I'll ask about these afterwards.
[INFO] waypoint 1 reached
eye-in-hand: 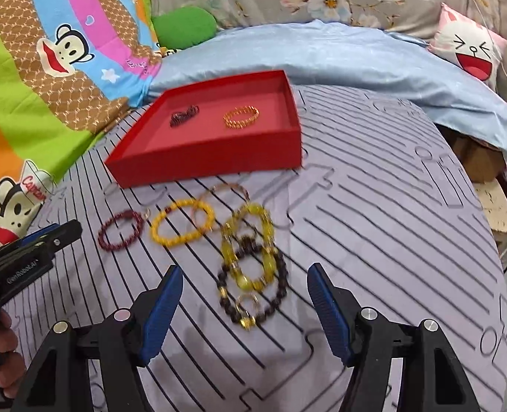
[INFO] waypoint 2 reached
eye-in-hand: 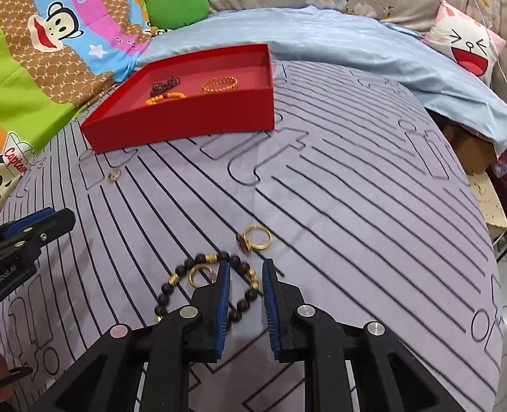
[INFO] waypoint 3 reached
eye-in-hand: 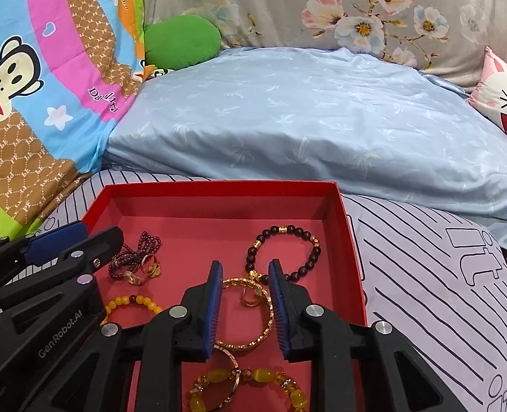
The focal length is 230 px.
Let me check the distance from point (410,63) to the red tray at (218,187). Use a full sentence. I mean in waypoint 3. The distance from point (410,63) to the red tray at (218,187) is 107.7 cm.
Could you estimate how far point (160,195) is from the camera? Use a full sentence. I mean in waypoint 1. Along the camera's viewing axis, point (160,195) is 25.8 cm out.
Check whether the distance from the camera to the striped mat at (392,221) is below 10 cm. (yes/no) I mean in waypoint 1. No.
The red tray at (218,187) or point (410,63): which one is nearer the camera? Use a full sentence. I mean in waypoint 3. For the red tray at (218,187) versus point (410,63), closer to the camera is the red tray at (218,187).
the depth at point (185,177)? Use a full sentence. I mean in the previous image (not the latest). The distance between the lens and point (185,177) is 20.4 cm.
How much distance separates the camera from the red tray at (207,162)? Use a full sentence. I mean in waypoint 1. Looking through the camera, the red tray at (207,162) is about 24.4 cm away.
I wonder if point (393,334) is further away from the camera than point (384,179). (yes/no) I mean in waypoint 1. No.
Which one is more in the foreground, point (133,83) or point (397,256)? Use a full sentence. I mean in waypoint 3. Looking at point (133,83) and point (397,256), what sits nearer the lens is point (397,256).
